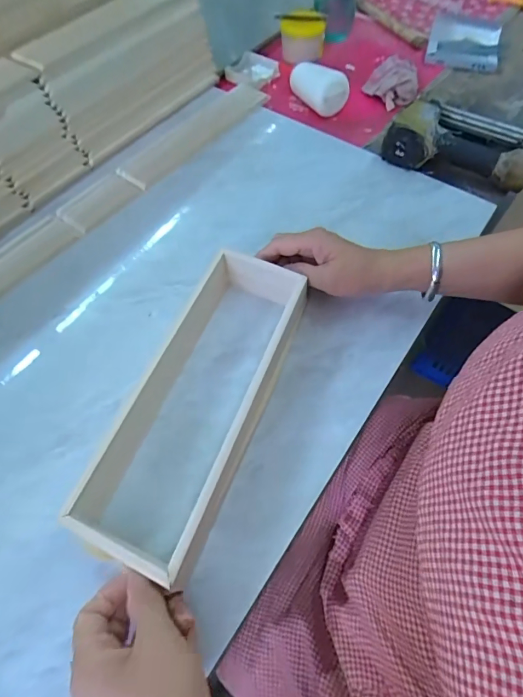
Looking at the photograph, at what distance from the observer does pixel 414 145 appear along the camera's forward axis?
0.54 m

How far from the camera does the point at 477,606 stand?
174mm

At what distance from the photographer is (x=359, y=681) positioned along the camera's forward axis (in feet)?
1.17

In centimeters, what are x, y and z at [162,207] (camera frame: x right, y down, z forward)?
(-12.8, -18.7, 55.0)

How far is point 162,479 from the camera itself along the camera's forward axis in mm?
402

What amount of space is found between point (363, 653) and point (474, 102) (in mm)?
766

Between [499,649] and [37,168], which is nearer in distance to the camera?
[499,649]

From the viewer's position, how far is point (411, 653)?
12.94 inches

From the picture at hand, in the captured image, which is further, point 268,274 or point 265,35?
point 265,35

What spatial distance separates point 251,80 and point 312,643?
0.80m

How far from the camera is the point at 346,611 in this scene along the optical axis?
39.2 centimetres

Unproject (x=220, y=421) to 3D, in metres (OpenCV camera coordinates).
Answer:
(-0.038, 0.066, 0.413)

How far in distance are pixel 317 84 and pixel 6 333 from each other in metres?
0.56

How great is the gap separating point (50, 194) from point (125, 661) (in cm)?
51.6

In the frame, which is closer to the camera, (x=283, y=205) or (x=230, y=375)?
(x=230, y=375)

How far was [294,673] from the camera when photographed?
40.7 cm

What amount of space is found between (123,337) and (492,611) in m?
0.40

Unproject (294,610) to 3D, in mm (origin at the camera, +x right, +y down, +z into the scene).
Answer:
(34, 253, 444)

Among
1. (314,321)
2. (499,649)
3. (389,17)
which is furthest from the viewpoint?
(389,17)

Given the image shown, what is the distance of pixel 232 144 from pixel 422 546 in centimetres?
58.4

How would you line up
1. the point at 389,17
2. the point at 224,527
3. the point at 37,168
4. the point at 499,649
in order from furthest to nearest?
the point at 389,17 → the point at 37,168 → the point at 224,527 → the point at 499,649

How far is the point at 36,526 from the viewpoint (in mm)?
381

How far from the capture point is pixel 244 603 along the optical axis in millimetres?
350
